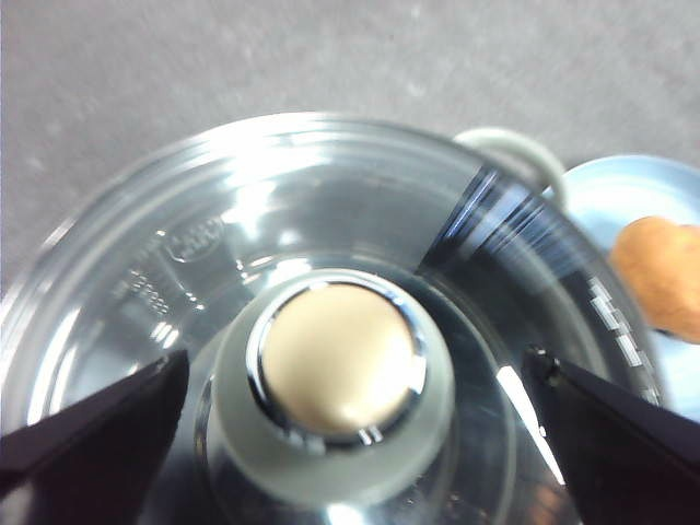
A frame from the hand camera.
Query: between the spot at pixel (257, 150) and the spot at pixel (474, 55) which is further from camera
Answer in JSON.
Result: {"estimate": "spot at pixel (474, 55)"}
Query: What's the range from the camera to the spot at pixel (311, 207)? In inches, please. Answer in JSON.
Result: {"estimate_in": 9.6}
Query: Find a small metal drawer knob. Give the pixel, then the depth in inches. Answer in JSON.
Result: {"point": null, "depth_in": null}
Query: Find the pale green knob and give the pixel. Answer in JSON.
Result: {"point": [340, 361]}
